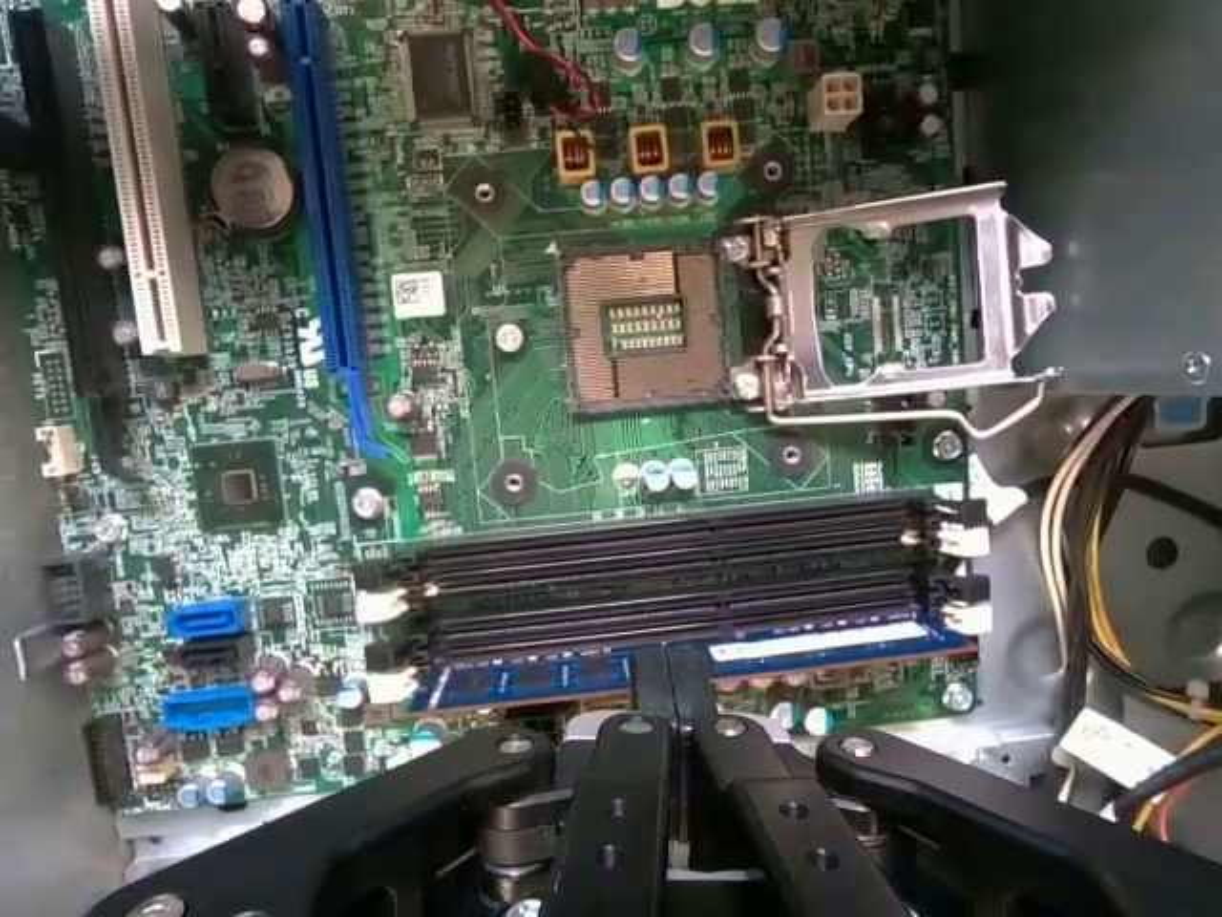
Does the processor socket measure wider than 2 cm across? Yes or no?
yes
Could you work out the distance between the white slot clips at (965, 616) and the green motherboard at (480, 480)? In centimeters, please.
approx. 13.1 cm
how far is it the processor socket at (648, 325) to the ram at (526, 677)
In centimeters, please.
approx. 9.5 cm
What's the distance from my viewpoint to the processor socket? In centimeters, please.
approx. 19.8 cm
